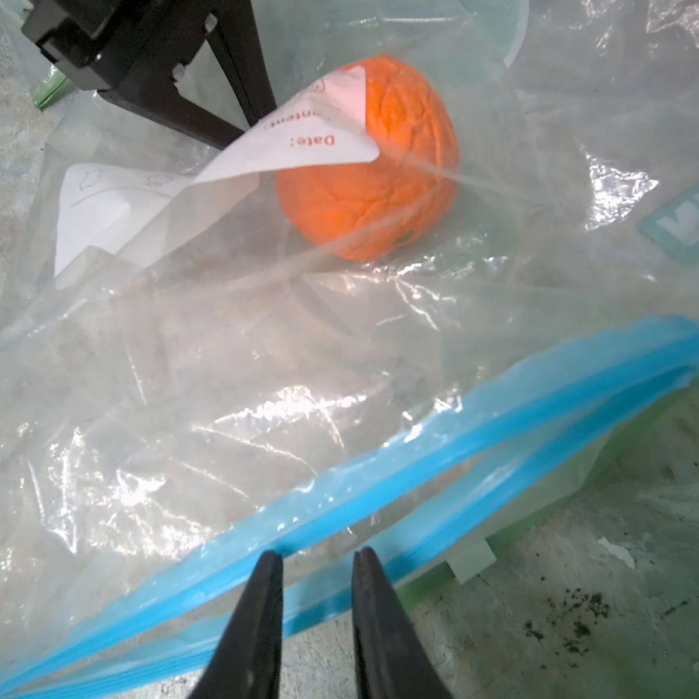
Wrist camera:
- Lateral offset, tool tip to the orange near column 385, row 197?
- Should be 1.0 in right.
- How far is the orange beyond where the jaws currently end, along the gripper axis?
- 3.1 in.
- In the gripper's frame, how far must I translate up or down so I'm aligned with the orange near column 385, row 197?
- It's 2.7 in up in the gripper's frame.
